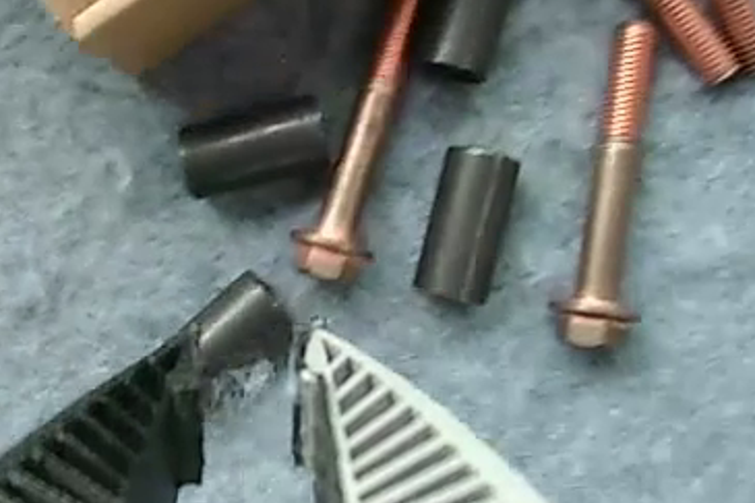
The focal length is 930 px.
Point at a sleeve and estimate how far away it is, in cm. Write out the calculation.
Location: (255, 145)
Endpoints: (181, 161), (325, 132)
Size in pixels = √((325 - 181)² + (161 - 132)²) = 147 px
True size ≈ 3.4 cm
Distance = focal length × true size / size in pixels = 930 × 3.4 / 147 = 21.5 cm
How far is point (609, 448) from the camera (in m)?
0.223
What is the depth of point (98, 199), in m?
0.238
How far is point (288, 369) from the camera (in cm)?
23.2
